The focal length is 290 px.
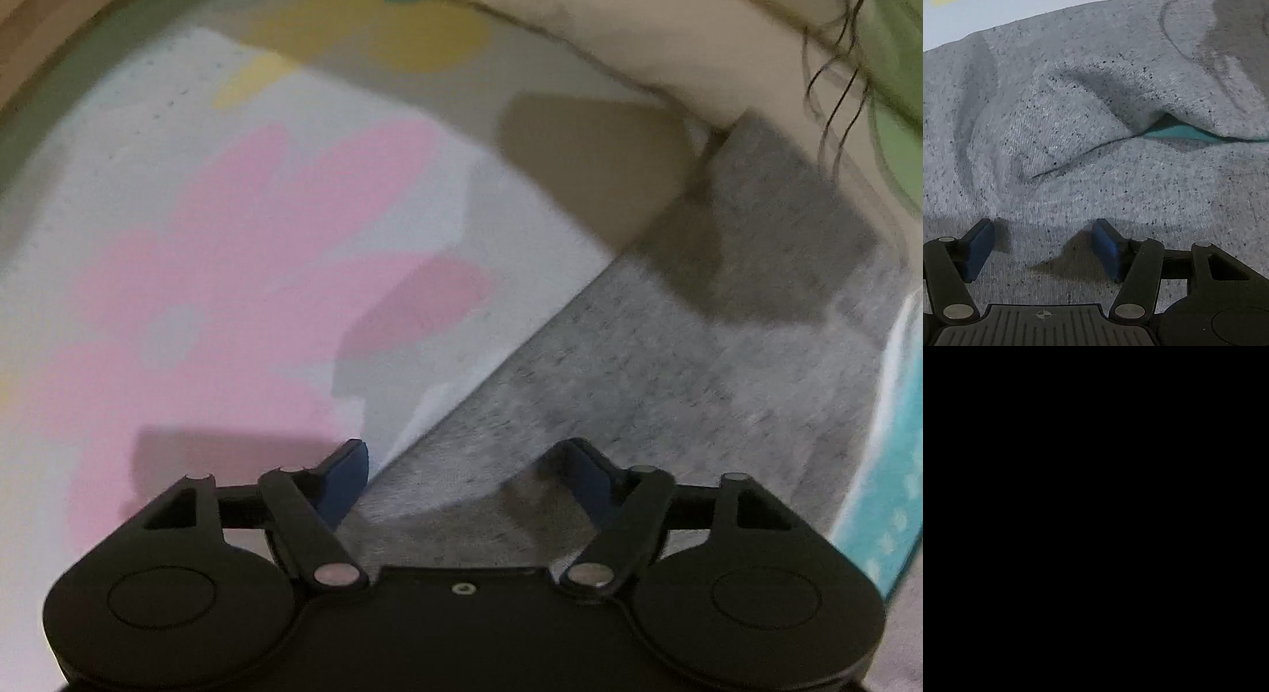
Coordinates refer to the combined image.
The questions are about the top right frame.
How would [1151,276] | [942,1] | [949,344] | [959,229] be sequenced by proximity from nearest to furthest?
[949,344]
[1151,276]
[959,229]
[942,1]

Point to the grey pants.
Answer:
[1008,133]

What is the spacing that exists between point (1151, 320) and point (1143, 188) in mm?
92

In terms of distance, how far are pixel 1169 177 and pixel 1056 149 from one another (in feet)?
0.205

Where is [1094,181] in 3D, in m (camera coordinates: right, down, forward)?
(-0.001, 0.004, 0.150)

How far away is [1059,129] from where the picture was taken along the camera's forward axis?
0.140 metres

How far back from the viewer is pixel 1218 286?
0.243ft

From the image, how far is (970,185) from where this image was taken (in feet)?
0.475

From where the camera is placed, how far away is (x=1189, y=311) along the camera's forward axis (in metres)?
0.064

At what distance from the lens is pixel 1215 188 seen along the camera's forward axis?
15.4cm

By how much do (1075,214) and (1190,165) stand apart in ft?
0.228

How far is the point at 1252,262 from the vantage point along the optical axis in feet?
0.463

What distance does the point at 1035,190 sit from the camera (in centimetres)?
14.4

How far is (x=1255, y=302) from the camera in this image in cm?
6.5

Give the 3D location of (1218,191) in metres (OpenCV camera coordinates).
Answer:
(0.070, 0.010, 0.154)

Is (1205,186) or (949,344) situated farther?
(1205,186)

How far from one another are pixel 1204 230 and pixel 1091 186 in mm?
65

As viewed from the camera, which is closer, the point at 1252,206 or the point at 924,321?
the point at 924,321
